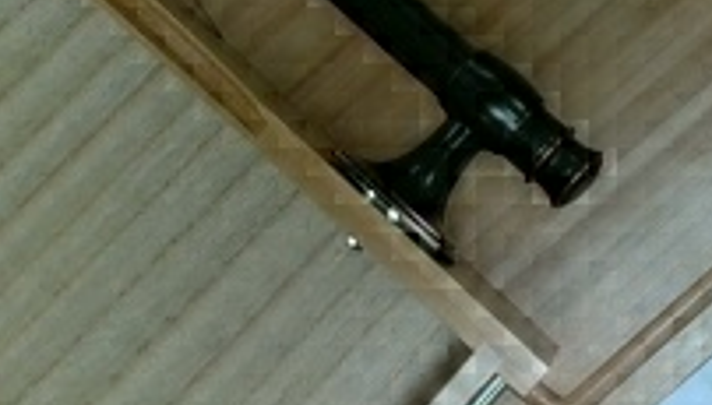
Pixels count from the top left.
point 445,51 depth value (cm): 36.6
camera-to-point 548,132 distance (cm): 35.9
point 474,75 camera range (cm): 36.3
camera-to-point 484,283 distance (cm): 40.7
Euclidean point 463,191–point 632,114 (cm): 7.3
